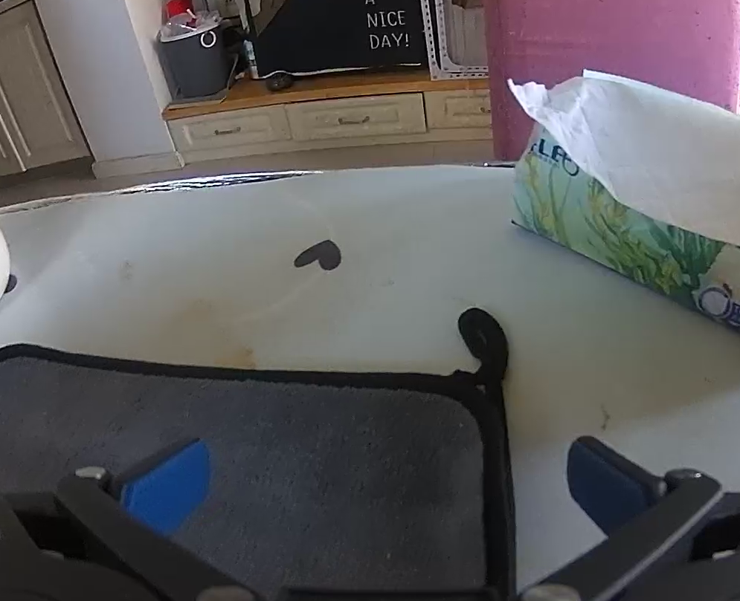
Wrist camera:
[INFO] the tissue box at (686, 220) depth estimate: 19 centimeters
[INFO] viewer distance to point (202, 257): 33 centimeters
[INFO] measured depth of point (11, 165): 219 centimeters
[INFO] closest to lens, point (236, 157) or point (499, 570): Point (499, 570)
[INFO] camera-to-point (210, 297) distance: 30 centimeters
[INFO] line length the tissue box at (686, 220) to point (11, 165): 279 centimeters
